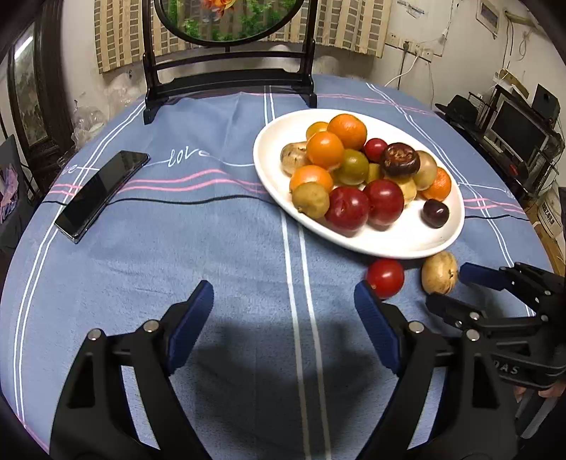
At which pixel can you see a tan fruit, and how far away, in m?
[439, 272], 0.139 m

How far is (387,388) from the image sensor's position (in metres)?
0.107

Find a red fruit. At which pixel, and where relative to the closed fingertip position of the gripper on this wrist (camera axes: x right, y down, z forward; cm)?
[385,277], offset (7.4, 0.3, 1.0)

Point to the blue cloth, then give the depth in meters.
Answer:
(212,248), 0.173 meters

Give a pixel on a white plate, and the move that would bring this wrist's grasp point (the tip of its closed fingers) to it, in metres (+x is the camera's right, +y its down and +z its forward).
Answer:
[407, 244], offset (0.117, -0.016, 0.050)

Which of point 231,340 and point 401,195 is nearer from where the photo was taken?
point 231,340

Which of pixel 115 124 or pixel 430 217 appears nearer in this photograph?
pixel 430 217

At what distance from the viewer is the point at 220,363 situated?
0.383 ft

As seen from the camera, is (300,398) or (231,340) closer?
(300,398)

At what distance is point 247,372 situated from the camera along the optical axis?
115 mm

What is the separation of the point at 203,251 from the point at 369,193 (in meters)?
0.147

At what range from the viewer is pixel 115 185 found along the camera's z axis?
0.206 m

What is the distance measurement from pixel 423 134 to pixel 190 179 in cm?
42.4

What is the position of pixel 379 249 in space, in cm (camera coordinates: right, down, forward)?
(6.9, 1.8, 14.4)

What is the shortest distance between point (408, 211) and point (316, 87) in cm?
41.1

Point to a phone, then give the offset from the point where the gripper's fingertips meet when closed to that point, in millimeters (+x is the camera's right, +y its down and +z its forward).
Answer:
(101,195), offset (-220, -70, 64)

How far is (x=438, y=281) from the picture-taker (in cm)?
13.8

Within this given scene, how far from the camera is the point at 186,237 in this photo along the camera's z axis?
0.177m

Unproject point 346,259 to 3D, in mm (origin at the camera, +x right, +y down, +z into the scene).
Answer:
(52, 29, 173)

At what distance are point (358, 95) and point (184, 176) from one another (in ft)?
1.477

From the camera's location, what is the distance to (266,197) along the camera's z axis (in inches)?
8.03

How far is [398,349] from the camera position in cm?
6.3
